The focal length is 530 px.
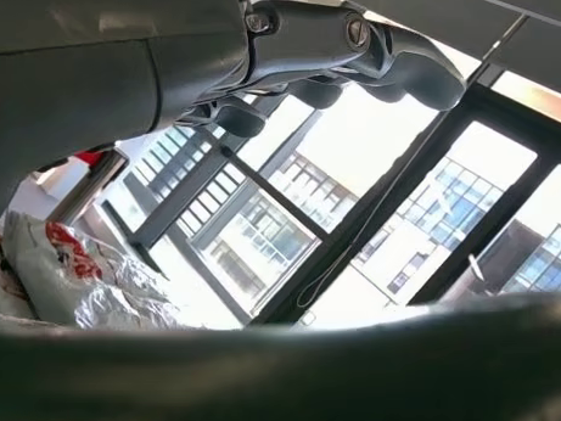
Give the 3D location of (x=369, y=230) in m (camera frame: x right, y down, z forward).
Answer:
(0.527, 0.119, 3.066)

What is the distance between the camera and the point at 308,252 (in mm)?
3113

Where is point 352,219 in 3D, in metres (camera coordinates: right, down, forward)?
(0.431, 0.056, 3.106)

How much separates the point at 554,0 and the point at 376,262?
179.2cm

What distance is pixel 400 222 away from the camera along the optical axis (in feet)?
9.845

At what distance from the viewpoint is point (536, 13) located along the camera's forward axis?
9.685 feet

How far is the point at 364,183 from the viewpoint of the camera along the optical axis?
3.194 m

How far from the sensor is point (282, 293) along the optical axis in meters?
3.084

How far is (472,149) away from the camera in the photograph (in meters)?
2.956

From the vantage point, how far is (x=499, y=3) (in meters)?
3.136

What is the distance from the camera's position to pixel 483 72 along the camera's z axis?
3.066 m

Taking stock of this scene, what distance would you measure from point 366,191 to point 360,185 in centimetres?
8.4

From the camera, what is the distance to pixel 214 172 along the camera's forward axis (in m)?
3.666

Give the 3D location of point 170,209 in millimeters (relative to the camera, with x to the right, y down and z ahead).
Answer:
(-732, 0, 3625)
